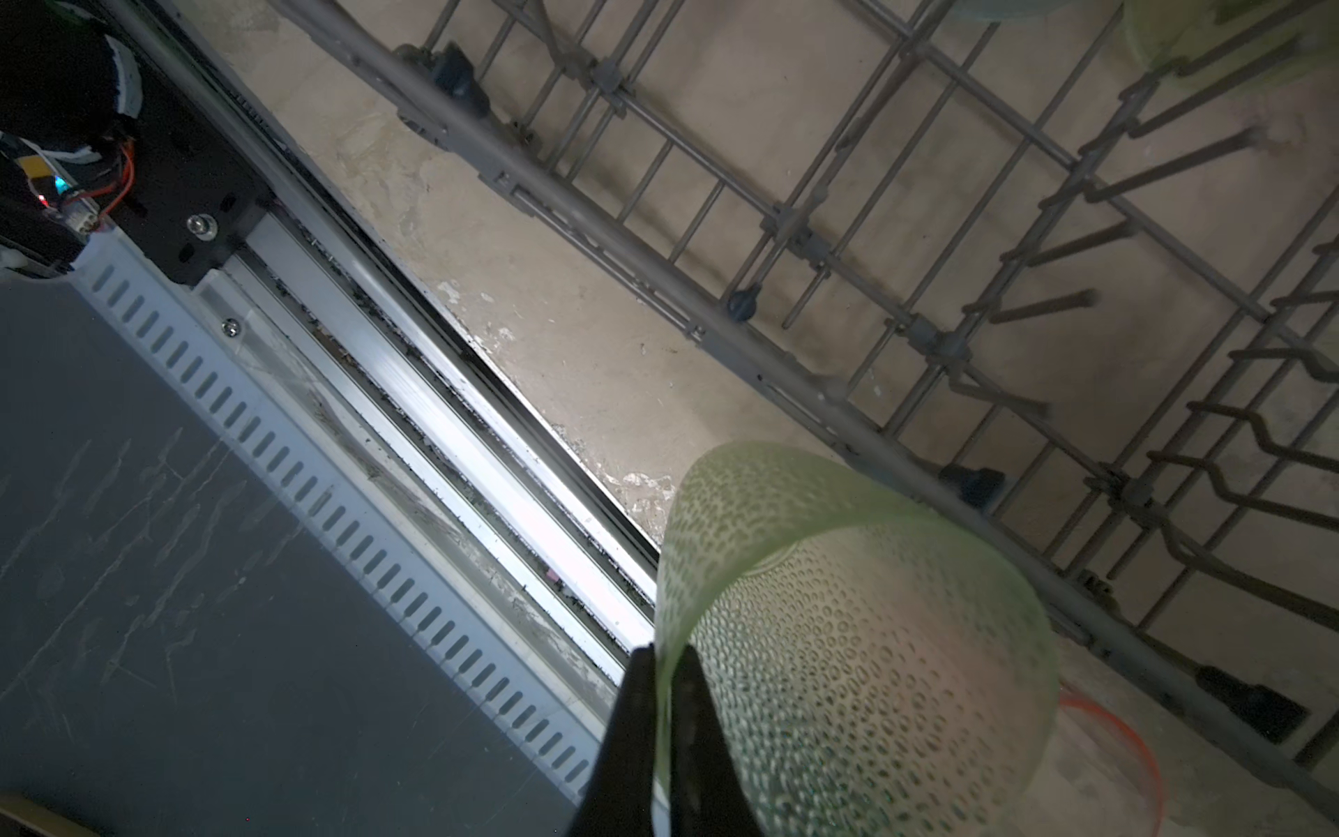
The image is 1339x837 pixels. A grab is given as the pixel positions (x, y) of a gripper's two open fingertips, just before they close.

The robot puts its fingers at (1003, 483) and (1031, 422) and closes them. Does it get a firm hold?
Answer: No

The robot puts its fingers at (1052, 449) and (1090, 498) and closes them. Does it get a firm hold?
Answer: No

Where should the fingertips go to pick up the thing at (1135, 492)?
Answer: [[1058, 516], [1124, 459]]

